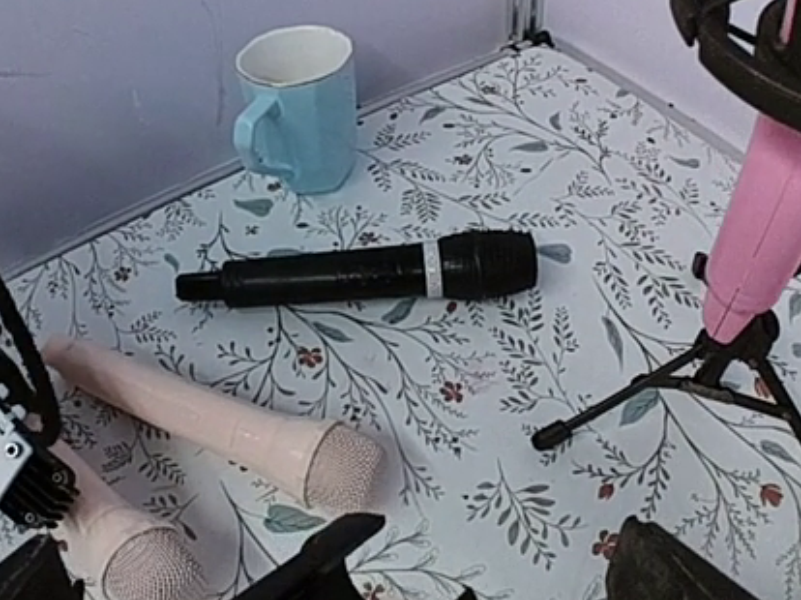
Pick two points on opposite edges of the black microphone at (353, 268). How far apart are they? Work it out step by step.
Physical size ≈ 23.2 cm
Opposite edges: (180, 275), (536, 262)
Size in pixels = √((536 − 180)² + (275 − 262)²) = 356 px
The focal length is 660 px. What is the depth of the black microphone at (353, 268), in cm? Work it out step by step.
Depth = focal length × physical size / size in pixels = 660 × 23.2 / 356 = 43.0 cm
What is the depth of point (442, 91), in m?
0.597
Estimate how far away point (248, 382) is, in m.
0.397
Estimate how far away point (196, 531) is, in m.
0.330
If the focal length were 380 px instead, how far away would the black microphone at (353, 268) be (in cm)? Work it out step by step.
Depth = focal length × physical size / size in pixels = 380 × 23.2 / 356 = 24.8 cm
